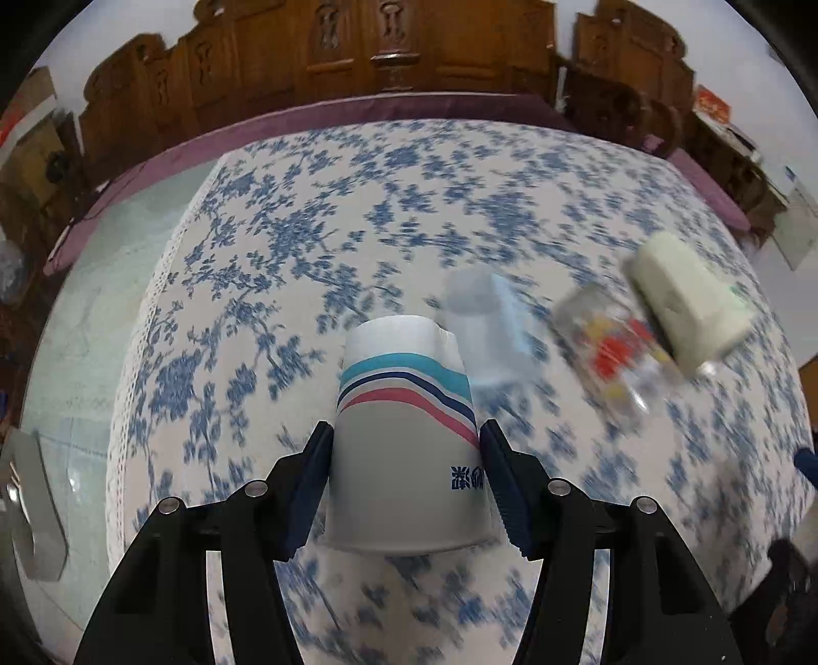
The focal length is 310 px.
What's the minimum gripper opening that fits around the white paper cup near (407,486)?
About 2.0 inches
